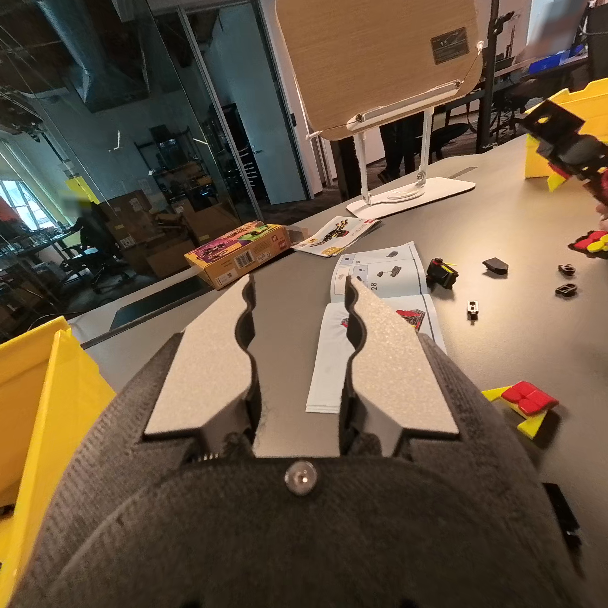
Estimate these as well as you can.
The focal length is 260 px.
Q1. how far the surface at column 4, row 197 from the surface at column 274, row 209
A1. 4.03 m.

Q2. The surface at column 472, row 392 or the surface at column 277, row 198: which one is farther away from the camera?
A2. The surface at column 277, row 198.

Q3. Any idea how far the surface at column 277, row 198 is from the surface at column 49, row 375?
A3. 4.96 m.

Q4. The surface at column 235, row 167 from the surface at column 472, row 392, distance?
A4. 4.64 m.

